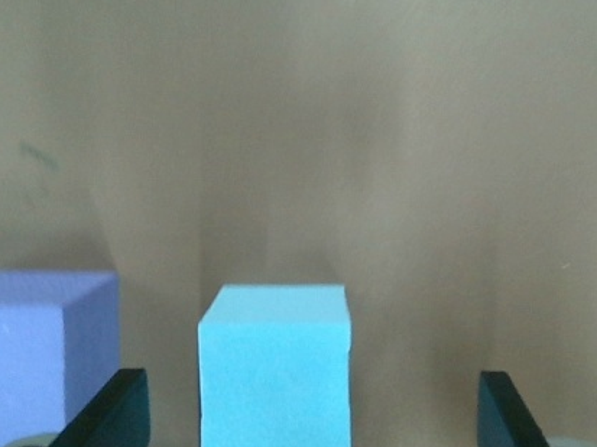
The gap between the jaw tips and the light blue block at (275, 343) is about 5.2 centimeters.
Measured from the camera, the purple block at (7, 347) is 21.0 centimeters away.
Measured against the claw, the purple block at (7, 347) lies left.
